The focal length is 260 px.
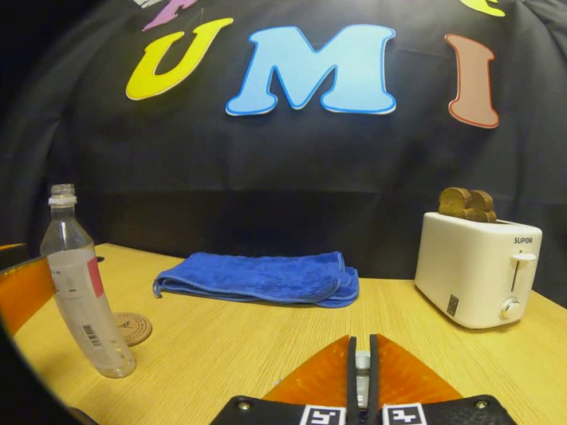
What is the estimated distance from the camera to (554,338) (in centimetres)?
14.9

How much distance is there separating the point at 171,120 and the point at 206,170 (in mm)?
187

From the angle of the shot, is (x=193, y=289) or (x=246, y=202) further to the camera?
(x=246, y=202)

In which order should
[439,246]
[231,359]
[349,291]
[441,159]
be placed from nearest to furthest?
[231,359], [439,246], [349,291], [441,159]

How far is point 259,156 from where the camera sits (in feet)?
1.679

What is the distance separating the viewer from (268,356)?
24.3 centimetres

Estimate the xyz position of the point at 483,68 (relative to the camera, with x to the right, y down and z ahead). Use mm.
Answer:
(451, -439, 392)

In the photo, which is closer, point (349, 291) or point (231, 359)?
point (231, 359)

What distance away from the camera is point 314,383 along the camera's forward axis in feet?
0.278

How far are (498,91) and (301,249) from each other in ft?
2.153

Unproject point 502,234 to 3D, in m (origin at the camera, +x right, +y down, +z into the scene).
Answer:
(0.248, 0.026, 0.214)

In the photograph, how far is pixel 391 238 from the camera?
0.476 metres

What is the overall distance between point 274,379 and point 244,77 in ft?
2.006

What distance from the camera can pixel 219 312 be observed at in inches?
13.80

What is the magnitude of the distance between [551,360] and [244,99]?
28.68 inches

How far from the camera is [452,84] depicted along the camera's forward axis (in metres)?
0.417

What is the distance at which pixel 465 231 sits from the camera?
0.266m

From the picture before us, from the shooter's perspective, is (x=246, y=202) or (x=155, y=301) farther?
(x=246, y=202)

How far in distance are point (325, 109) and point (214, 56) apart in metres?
0.354

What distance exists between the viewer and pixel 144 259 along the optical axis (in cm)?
58.8

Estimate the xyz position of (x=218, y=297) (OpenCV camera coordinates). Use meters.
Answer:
(-0.117, 0.153, 0.397)

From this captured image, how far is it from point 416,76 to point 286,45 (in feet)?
1.025

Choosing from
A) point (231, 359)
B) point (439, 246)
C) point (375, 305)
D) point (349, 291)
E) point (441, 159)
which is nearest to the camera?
point (231, 359)
